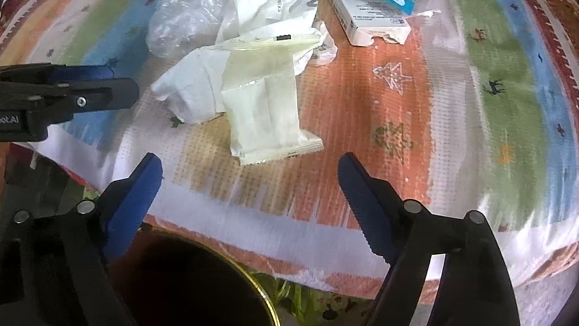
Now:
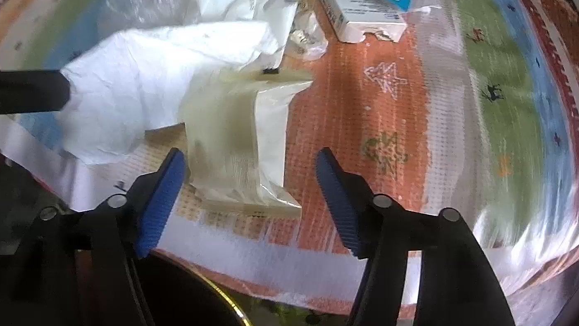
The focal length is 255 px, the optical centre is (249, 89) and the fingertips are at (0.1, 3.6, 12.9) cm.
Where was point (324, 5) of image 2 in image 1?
[337, 13]
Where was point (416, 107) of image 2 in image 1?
[420, 101]
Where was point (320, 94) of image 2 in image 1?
[334, 90]
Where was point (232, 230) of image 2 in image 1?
[259, 208]
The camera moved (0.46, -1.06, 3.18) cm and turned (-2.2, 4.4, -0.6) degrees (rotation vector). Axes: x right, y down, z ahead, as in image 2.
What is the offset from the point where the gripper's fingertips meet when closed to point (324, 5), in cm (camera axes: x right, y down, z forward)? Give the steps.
Match in image 1: (337, 13)
Lens distortion: small
Corrected for the turn = (337, 13) rotated by (2.2, -4.4, 0.6) degrees = (317, 5)
Shift in x = 317 − 324 = -7 px, too small to triangulate
Estimated depth ≈ 23.6 cm
Right of the camera ≈ 7.5 cm
Down from the camera ≈ -8.4 cm
From the fingertips = (right, down, depth) − fingertips = (7.5, -8.4, 23.6) − (0.1, 3.6, 12.9) = (7.4, -12.0, 10.7) cm
Between the fingers? no
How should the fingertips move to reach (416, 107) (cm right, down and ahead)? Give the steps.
Match in image 1: (420, 101)
Lens distortion: too large to triangulate
Estimated depth ≈ 18.2 cm
Right of the camera ≈ 14.2 cm
Down from the camera ≈ 1.5 cm
From the fingertips = (right, down, depth) − fingertips = (14.2, 1.5, 18.2) − (0.1, 3.6, 12.9) = (14.1, -2.1, 5.3) cm
Between the fingers? no
